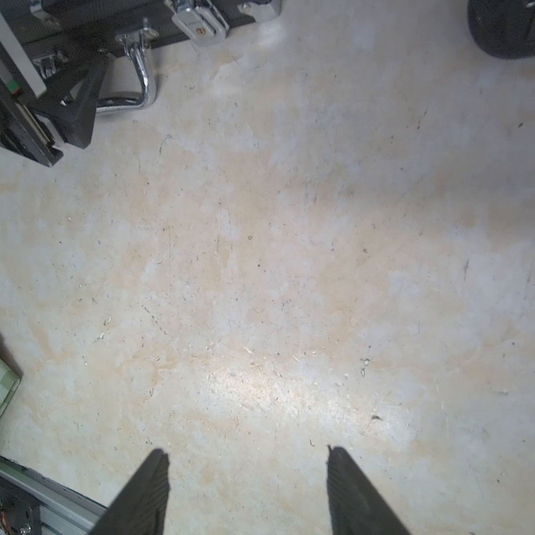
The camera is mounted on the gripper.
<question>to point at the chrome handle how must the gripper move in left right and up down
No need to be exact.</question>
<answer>4 inches to the left and 4 inches up</answer>
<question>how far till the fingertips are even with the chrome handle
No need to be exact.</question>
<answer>8 inches</answer>
